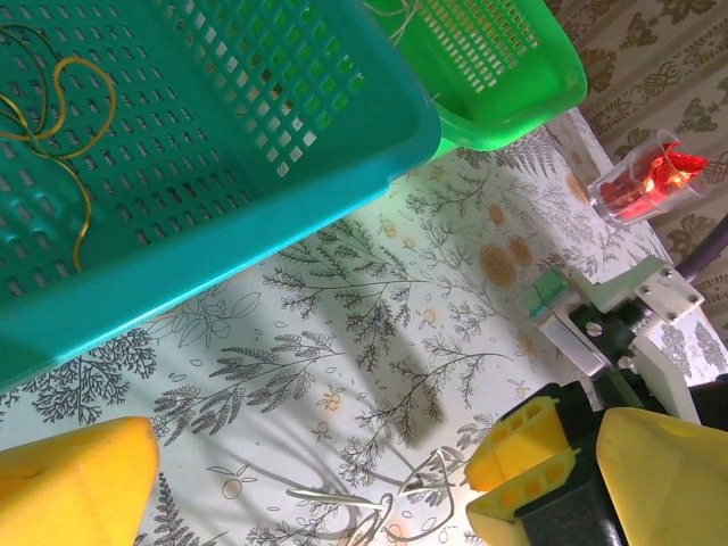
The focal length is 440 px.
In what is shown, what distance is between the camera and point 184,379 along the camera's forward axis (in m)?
0.201

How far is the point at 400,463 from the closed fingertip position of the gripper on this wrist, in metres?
0.164

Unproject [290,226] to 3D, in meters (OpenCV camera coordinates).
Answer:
(-0.024, -0.014, 0.136)

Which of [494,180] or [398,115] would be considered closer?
[398,115]

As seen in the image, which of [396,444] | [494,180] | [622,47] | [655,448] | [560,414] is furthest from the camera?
[622,47]

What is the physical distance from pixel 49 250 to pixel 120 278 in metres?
0.119

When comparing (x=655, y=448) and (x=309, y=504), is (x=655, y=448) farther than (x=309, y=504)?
No

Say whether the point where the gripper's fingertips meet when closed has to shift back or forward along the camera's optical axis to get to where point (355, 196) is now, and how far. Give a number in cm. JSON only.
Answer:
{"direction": "forward", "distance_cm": 6.2}

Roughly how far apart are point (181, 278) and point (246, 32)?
0.601 feet

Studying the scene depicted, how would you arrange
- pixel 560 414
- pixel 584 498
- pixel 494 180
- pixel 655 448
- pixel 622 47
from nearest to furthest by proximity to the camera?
pixel 655 448, pixel 584 498, pixel 560 414, pixel 494 180, pixel 622 47

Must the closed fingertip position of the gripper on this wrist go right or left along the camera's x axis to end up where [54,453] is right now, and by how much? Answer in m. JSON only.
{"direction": "left", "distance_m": 0.056}

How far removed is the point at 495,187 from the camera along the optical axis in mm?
411

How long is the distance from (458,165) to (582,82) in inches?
4.78

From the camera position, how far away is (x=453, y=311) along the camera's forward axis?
313mm

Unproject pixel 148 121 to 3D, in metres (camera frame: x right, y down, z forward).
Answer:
(-0.120, -0.083, 0.241)

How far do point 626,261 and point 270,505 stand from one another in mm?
464

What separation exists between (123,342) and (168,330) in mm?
20

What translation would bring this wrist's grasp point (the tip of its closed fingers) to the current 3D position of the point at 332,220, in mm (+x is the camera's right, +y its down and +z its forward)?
(-14, -52, 57)

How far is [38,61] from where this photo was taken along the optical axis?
22.2cm

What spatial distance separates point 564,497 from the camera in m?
0.173

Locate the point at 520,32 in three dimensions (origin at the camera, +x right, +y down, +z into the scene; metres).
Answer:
(0.138, -0.218, 0.397)

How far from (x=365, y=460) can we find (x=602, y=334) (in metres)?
0.132

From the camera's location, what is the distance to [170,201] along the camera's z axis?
229 mm

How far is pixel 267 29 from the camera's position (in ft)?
0.754

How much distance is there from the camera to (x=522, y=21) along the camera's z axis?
0.393 m

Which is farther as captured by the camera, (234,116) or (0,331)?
(234,116)

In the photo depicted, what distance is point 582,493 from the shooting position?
170 mm
